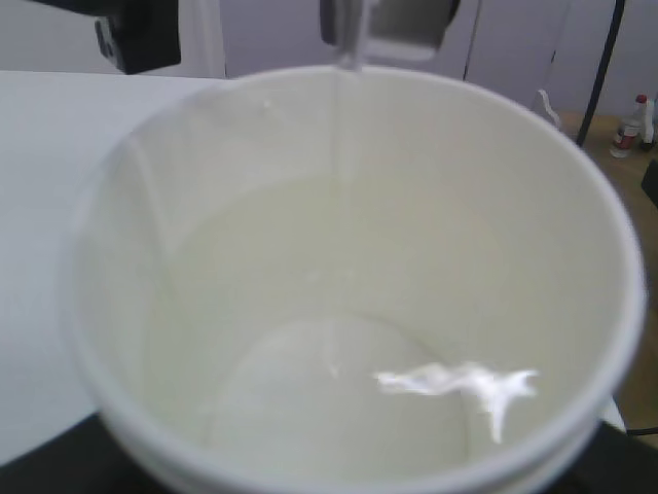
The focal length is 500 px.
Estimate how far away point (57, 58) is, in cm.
66.3
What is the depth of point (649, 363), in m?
0.97
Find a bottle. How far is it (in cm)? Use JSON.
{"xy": [629, 129], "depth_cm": 147.0}
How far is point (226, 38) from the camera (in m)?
1.32
